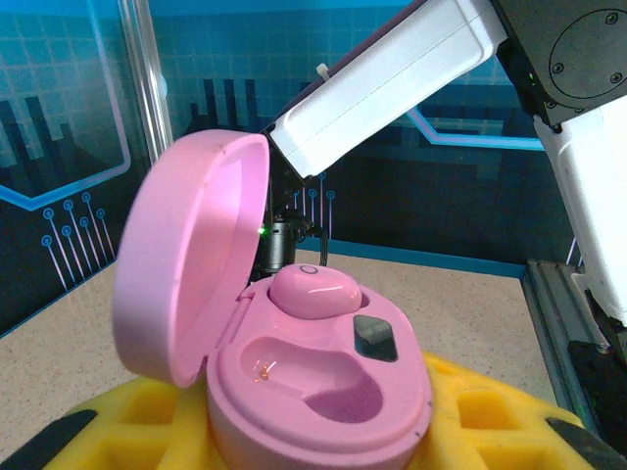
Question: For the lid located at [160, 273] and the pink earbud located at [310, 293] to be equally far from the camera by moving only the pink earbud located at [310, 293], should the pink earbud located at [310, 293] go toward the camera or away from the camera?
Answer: toward the camera

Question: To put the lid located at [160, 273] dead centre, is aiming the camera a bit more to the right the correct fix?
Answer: no

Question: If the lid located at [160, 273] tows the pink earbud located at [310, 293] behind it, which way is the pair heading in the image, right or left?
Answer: left

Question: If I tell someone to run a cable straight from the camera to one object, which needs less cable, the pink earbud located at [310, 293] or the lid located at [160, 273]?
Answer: the lid

